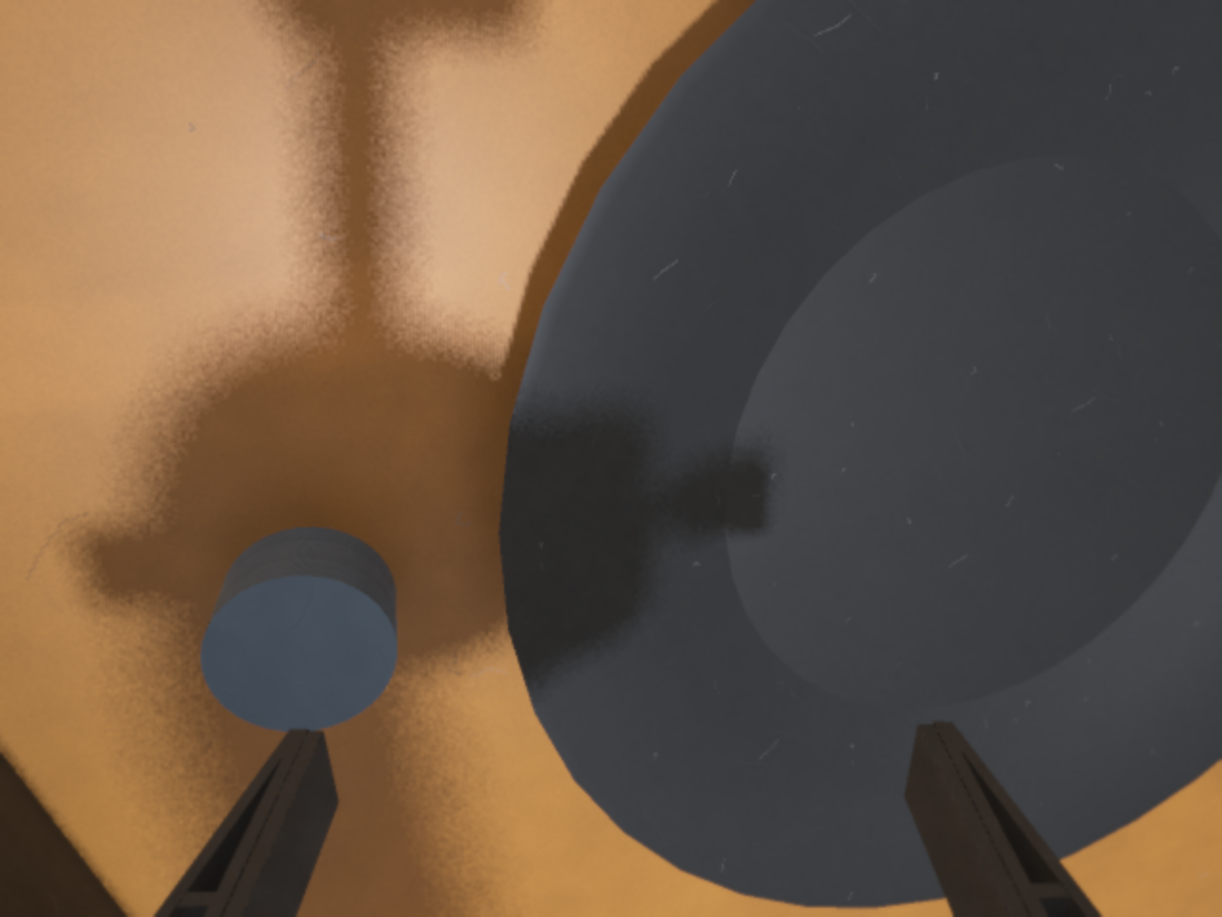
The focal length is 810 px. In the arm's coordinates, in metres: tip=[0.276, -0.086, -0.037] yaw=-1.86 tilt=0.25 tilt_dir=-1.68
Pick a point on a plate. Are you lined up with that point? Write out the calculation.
Plate: at (884, 438)
Going straight down, the gripper lands at: (559, 592)
Gap right in the picture: about 0.082 m
Gap up in the picture: about 0.020 m
Picture right, in the arm's axes = (cos(yaw), sin(yaw)) = (cos(-1.86), sin(-1.86)) = (-0.285, -0.958)
Picture up, in the arm's axes = (-sin(yaw), cos(yaw)) = (0.958, -0.285)
Move = gap right * picture right + gap up * picture up = 0.082 * (-0.285, -0.958) + 0.020 * (0.958, -0.285) = (-0.004, -0.084) m
Goal = tip + move = (0.276, -0.086) + (-0.004, -0.084) = (0.272, -0.170) m
Length of the move = sqrt((-0.004)^2 + (-0.084)^2) = 0.084 m
Lined up (within 0.02 m)? 0.084 >= 0.02, so no
